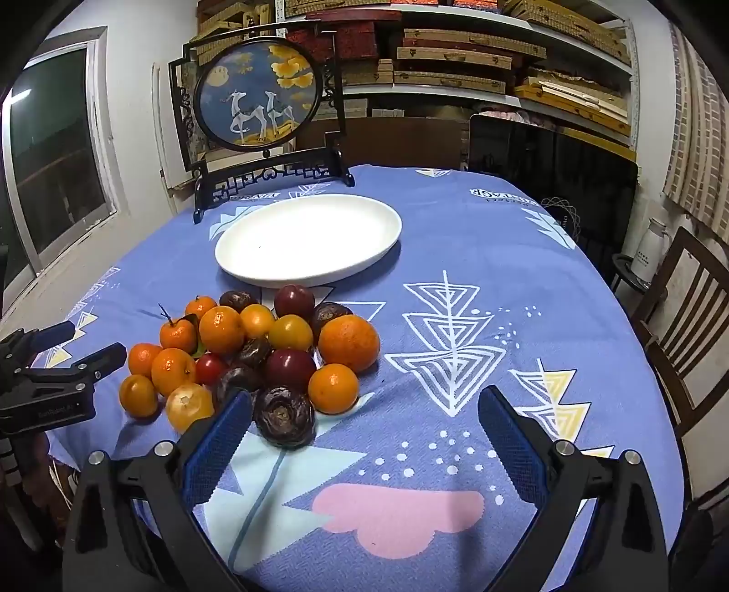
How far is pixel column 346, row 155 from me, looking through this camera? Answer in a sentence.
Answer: The camera is separated from pixel column 346, row 155 by 125.0cm.
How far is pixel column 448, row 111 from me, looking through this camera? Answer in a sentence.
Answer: The camera is separated from pixel column 448, row 111 by 107.9cm.
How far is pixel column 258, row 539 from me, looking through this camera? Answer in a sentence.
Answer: The camera is separated from pixel column 258, row 539 by 11.0cm.
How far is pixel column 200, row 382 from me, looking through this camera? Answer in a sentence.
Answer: The camera is separated from pixel column 200, row 382 by 19.6cm.
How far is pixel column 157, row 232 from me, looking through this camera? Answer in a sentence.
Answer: The camera is separated from pixel column 157, row 232 by 51.8cm.
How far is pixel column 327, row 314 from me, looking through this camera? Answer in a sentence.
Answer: The camera is separated from pixel column 327, row 314 by 24.7cm.
